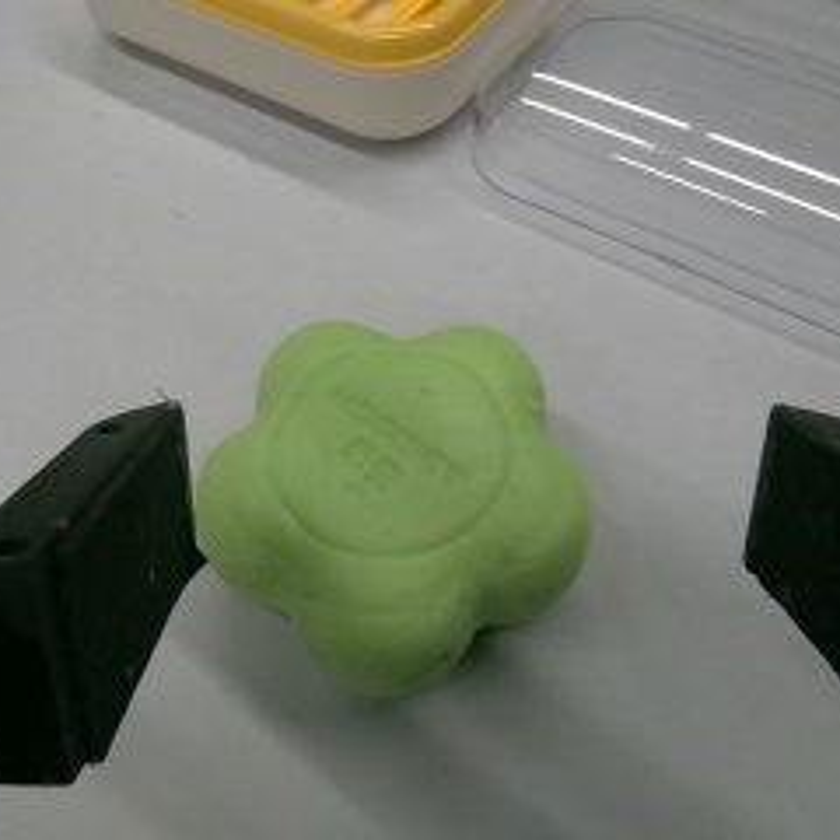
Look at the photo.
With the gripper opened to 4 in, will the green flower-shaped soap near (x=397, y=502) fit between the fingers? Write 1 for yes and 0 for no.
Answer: 1
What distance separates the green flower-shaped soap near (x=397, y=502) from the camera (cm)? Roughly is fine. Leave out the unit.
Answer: 12
